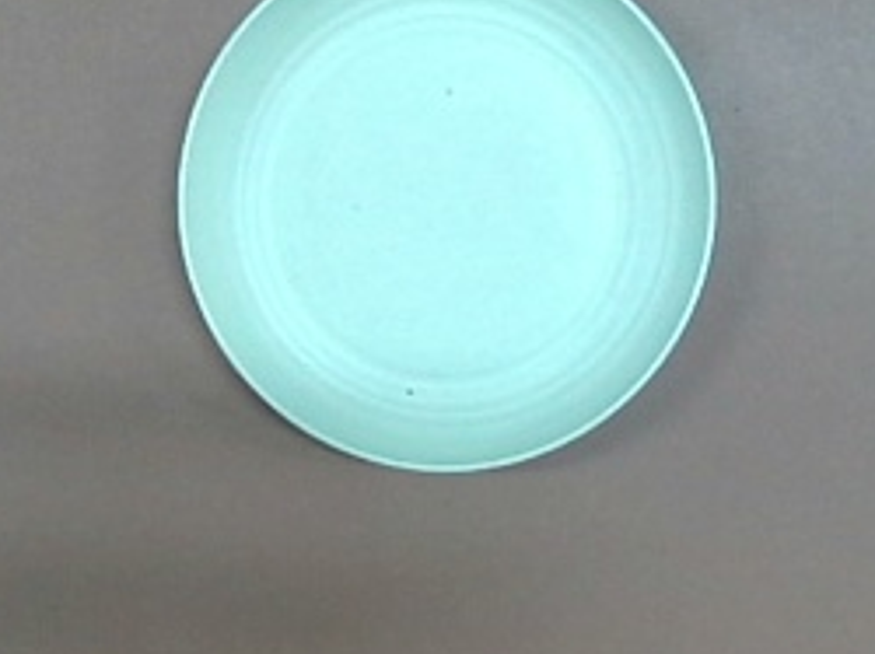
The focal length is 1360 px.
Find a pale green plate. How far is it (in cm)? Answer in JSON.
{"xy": [449, 201], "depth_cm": 58.0}
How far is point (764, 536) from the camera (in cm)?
59.9
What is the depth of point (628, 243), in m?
0.576
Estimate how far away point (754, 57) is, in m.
0.568
